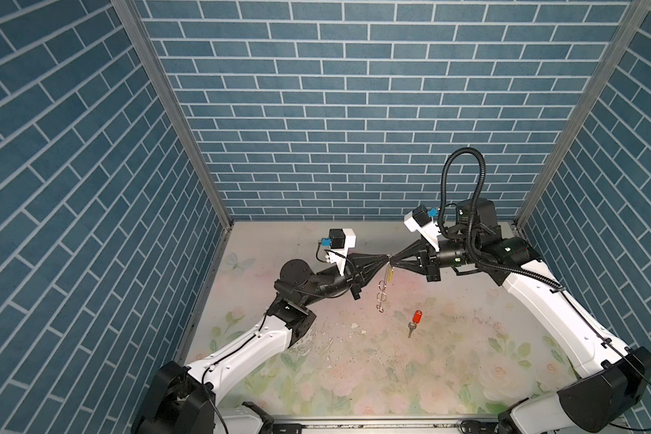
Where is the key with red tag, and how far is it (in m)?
(416, 318), 0.969 m
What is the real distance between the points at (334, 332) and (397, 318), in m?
0.203
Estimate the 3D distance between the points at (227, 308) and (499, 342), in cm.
84.9
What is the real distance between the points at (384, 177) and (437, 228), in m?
0.549
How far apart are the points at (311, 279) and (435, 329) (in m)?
0.538
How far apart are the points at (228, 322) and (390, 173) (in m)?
0.735
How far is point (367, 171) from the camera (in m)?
1.089
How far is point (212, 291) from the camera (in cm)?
103.8
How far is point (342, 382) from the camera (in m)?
0.847
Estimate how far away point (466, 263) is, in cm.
63.2
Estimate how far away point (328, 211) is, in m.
1.239
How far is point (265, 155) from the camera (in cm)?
103.8
